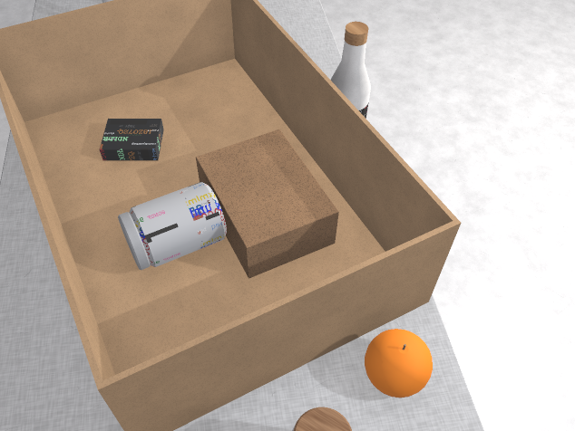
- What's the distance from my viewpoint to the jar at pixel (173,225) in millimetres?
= 721
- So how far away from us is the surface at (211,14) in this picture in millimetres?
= 975
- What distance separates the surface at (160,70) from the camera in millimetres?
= 1007
